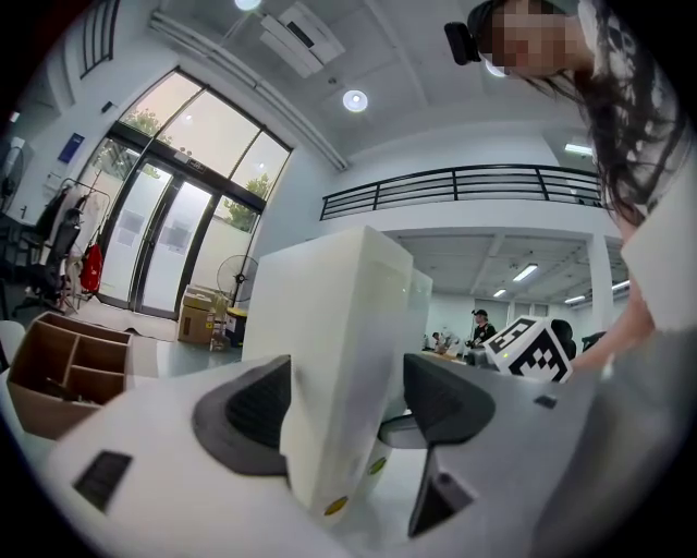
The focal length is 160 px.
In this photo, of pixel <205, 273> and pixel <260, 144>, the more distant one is pixel <260, 144>.
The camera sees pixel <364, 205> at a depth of 3.27 metres.
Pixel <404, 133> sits 3.07 metres from the camera.
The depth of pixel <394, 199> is 2.89 metres.
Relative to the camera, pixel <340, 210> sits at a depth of 3.68 metres.
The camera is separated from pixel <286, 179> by 3.22 metres.
